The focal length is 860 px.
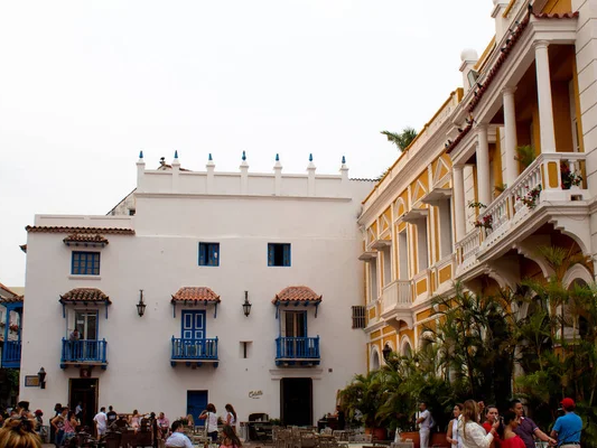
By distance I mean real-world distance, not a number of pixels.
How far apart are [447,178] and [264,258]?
43.3 feet

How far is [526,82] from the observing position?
16.6 m

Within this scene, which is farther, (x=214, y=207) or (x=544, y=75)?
(x=214, y=207)

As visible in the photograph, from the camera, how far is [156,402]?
33.7 meters

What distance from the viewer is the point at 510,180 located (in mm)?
16357

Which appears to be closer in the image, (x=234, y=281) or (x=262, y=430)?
(x=262, y=430)

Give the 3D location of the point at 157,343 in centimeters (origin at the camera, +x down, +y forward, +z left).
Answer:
(473, 3418, 559)

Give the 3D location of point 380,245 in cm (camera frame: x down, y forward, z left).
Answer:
(80, 3142, -298)

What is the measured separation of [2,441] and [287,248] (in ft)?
102

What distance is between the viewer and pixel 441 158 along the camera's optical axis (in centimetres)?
2442

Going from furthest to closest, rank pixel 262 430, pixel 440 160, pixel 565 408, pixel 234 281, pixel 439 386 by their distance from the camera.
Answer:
pixel 234 281 > pixel 262 430 > pixel 440 160 > pixel 439 386 > pixel 565 408

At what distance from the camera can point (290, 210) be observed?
1416 inches

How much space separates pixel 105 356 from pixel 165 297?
325 centimetres

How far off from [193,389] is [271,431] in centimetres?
539

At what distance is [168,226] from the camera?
3521 cm

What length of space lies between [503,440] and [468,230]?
11.2 m

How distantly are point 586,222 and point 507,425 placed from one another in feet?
16.5

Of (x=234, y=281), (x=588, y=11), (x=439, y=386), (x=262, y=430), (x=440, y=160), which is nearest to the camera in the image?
(x=588, y=11)

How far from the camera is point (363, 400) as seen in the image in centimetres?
2509

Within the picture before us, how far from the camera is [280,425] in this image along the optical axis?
33035mm

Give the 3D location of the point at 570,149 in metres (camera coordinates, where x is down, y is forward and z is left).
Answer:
(-1.35, 15.60, -4.93)

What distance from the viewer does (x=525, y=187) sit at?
1470cm
